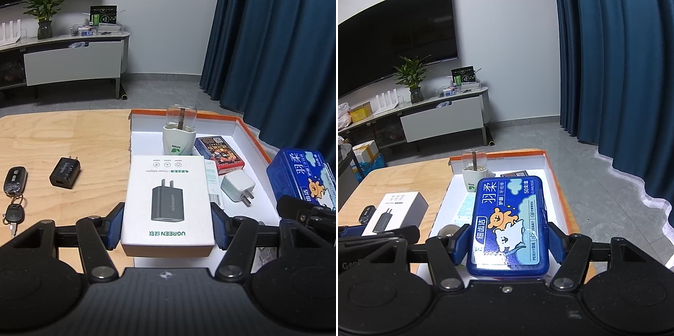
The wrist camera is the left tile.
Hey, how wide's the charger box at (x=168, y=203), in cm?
Approx. 5.5 centimeters
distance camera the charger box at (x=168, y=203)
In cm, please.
Approx. 13.7 centimeters
